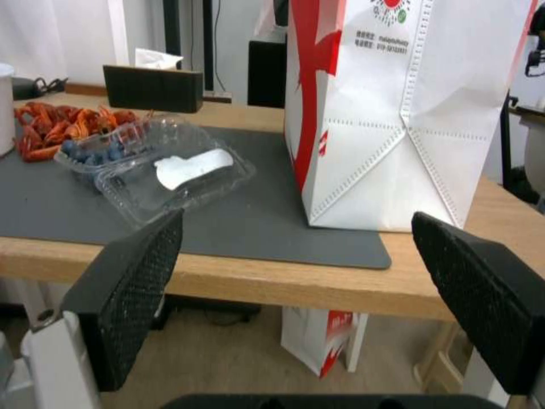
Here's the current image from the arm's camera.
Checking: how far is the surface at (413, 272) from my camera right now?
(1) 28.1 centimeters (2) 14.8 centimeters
1
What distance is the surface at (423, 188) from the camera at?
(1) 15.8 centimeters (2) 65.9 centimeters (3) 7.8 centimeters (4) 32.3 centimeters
4
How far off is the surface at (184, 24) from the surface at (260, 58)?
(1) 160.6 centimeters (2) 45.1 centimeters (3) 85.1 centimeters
1
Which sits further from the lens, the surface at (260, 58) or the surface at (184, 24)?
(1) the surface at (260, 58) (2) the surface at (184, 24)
1
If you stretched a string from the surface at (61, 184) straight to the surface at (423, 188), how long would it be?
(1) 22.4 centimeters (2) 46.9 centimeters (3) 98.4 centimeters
2
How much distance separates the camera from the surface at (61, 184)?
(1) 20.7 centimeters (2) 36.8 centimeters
2
